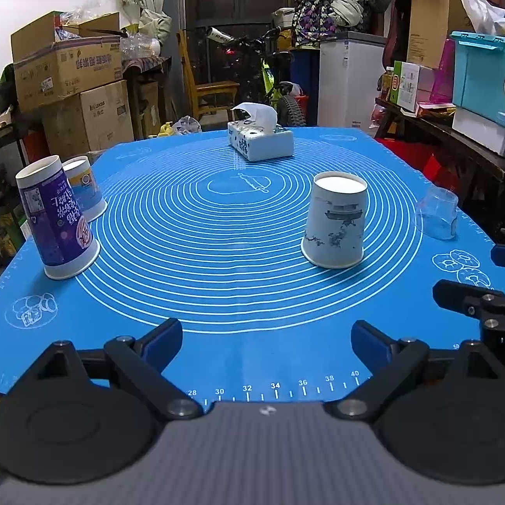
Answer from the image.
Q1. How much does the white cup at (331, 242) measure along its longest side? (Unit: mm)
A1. 97 millimeters

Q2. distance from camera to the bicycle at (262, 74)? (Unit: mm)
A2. 1455 millimeters

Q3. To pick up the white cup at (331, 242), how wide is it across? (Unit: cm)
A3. 5.7 centimeters

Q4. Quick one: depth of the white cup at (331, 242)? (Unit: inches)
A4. 10.8 inches

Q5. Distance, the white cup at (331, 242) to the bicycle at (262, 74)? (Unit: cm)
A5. 156.9 centimeters

